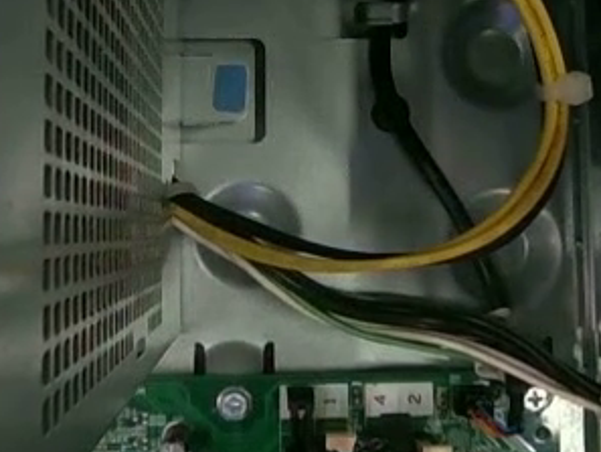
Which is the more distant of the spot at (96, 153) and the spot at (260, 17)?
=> The spot at (260, 17).
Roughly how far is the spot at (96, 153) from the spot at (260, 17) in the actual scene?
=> 120 millimeters.
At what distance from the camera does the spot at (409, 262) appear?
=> 159 millimeters.
